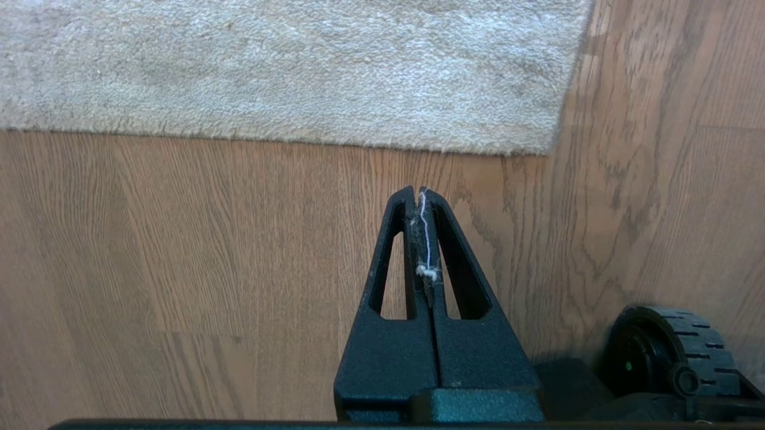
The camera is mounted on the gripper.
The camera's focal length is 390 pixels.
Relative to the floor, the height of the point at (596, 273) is 0.0 centimetres.
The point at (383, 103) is 1.6 centimetres above the floor.
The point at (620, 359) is 4.5 centimetres above the floor.
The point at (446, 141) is 2.8 centimetres above the floor.
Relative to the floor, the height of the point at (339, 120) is 1.6 centimetres.
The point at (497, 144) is 2.6 centimetres above the floor.
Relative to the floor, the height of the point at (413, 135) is 2.4 centimetres.
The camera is 42.8 centimetres above the floor.
